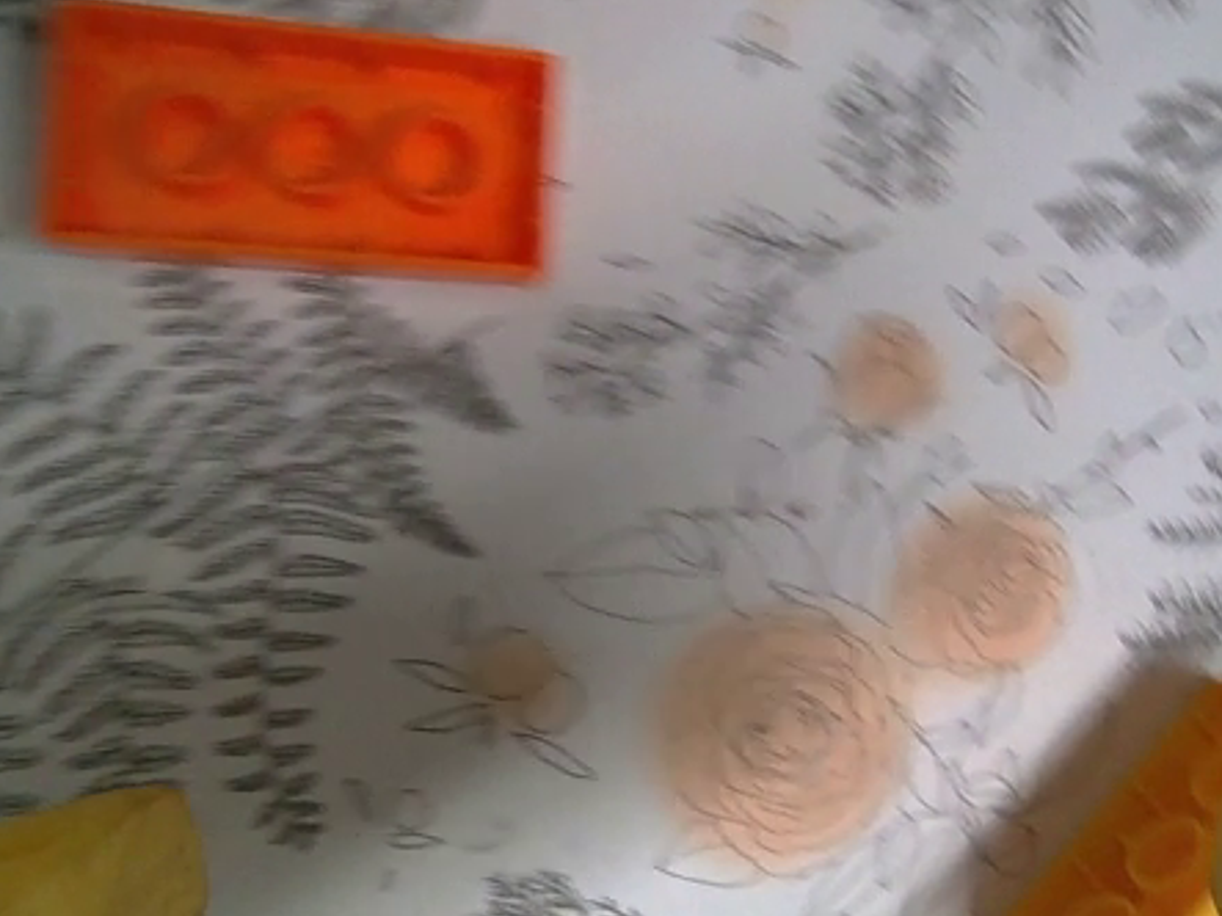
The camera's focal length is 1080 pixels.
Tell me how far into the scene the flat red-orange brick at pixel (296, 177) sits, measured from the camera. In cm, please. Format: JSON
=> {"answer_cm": 14}
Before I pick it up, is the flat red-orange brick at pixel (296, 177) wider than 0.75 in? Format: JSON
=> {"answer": true}
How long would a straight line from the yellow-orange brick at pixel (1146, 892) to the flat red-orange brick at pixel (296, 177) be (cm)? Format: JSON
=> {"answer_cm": 16}
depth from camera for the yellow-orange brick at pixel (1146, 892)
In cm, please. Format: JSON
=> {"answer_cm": 16}
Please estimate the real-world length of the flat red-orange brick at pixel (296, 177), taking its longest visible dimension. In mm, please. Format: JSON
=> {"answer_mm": 64}
